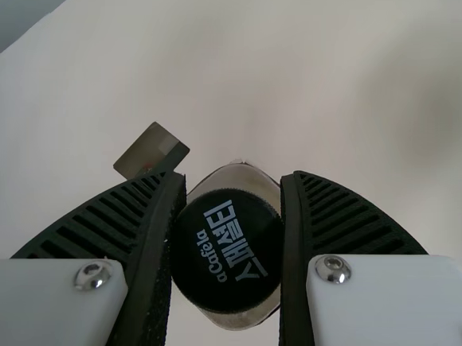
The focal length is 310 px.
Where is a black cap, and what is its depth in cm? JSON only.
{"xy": [228, 234], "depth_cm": 9.9}
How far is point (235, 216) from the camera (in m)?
0.10
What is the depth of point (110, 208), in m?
0.09
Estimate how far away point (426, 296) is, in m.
0.06
